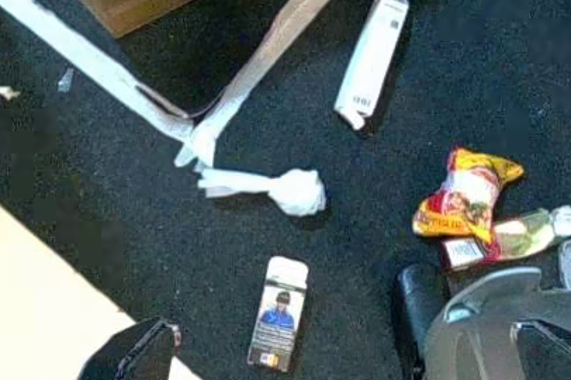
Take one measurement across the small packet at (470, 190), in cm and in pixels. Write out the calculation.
Real size ~ 9.5 cm
Opposite edges: (449, 235), (487, 155)
Size in pixels = sqrt((487 - 449)**2 + (235 - 155)**2) = 89 px
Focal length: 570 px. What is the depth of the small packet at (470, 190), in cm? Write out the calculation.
Distance from the camera = focal length * real size / size in pixels = 570 * 9.5 / 89 = 60.8 cm
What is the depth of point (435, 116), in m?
0.643
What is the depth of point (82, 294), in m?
0.664
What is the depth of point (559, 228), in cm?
63.4
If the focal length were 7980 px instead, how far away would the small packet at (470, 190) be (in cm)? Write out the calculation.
Distance from the camera = focal length * real size / size in pixels = 7980 * 9.5 / 89 = 851.8 cm
